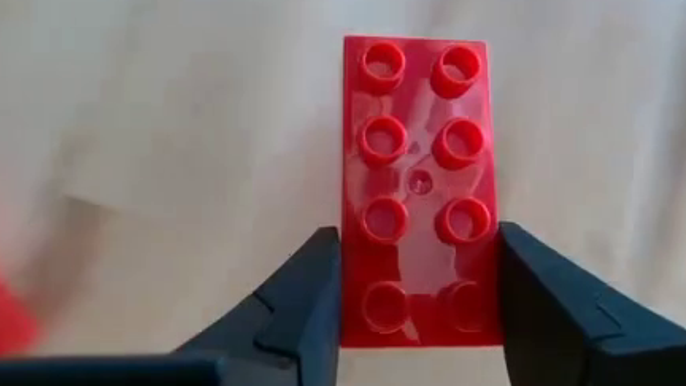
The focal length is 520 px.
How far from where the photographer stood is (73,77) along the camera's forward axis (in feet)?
0.47

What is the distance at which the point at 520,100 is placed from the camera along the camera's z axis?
0.543 feet

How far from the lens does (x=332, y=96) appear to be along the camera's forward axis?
15.5 cm

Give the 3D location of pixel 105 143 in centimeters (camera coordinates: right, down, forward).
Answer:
(-6.5, -1.4, 14.3)

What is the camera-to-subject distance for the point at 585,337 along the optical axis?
6.2 cm

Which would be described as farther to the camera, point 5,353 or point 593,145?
point 593,145

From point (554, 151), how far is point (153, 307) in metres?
0.13

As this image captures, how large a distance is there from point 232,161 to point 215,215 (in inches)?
0.63

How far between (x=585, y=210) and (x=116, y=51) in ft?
0.50

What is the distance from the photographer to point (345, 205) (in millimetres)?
100

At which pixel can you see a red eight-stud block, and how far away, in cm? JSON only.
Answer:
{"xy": [413, 177], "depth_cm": 10.0}

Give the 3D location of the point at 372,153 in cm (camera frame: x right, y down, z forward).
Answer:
(0.6, -0.8, 9.8)

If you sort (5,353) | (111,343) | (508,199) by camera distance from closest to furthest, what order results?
1. (5,353)
2. (111,343)
3. (508,199)

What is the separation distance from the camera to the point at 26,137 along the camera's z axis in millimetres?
139

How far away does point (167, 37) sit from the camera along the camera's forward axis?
148 millimetres

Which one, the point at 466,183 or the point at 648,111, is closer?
the point at 466,183

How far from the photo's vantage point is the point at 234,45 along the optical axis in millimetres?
151

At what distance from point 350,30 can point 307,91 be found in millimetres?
24
